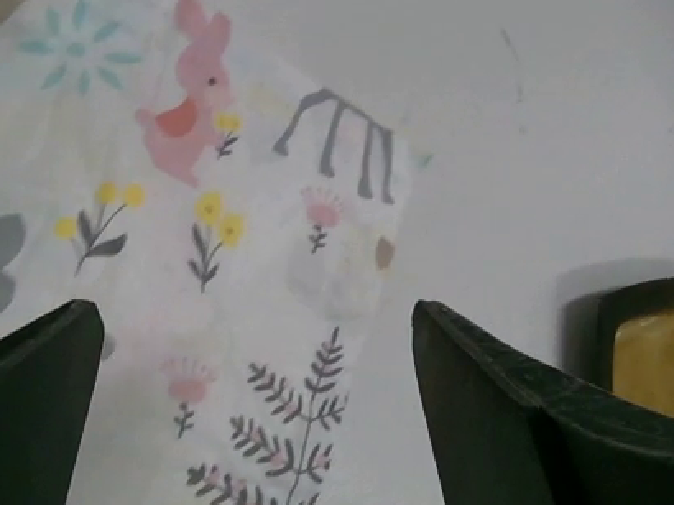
Which one is farther, camera-wise: the spot at pixel (73, 418) or the point at (76, 170)?
Answer:
the point at (76, 170)
Which one is more in the foreground, the spot at pixel (620, 12) or the spot at pixel (106, 198)?
Answer:
the spot at pixel (106, 198)
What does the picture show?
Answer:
Two dark gripper fingers reach over a pale surface partly covered by a thin white sheet printed with flowers, leafy stems and a pink rabbit, with a dark-rimmed tan object at the right edge.
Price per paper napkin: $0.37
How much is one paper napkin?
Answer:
$0.37
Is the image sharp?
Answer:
No, it looks rather soft and slightly blurry.
the depth at the spot at pixel (645, 214) (millimetres)?
Answer:
475 millimetres
Is the spot at pixel (120, 440) set back farther from the camera than the spot at pixel (515, 188)?
Answer:
no
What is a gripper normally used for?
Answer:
It is used for grasping and holding objects.
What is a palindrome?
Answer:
It is a word or phrase that reads the same forwards and backwards.
